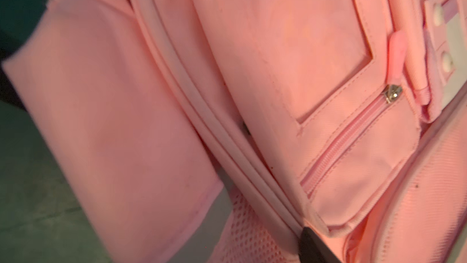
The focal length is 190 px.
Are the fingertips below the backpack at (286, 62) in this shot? yes
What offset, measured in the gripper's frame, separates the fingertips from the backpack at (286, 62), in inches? 1.1 inches right, 2.6 inches up, 1.4 inches forward
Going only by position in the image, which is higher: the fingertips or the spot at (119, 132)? the spot at (119, 132)
